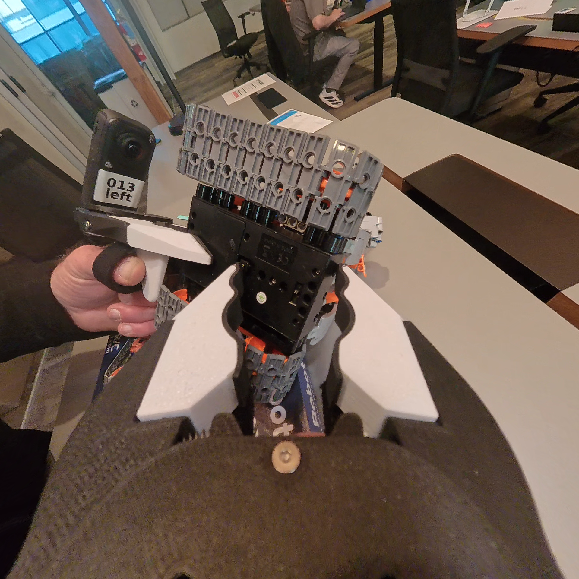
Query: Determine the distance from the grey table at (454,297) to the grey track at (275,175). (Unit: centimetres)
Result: 25 centimeters
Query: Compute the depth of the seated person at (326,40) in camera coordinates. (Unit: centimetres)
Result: 234 centimeters
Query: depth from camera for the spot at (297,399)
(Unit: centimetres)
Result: 20 centimeters
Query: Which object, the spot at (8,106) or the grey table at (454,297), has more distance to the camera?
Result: the spot at (8,106)
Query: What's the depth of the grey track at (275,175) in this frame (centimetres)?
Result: 13 centimeters
